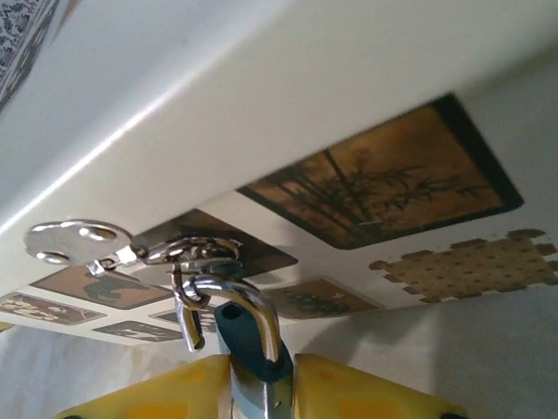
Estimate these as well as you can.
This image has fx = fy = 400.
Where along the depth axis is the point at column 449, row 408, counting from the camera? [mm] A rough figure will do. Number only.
66
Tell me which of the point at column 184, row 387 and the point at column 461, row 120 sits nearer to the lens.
point at column 461, row 120
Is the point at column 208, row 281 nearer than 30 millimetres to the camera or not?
no
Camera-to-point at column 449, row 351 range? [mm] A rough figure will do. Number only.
87
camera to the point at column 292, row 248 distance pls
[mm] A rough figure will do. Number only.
72
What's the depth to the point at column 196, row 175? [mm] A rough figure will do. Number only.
50
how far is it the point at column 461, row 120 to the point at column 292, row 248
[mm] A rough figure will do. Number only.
36
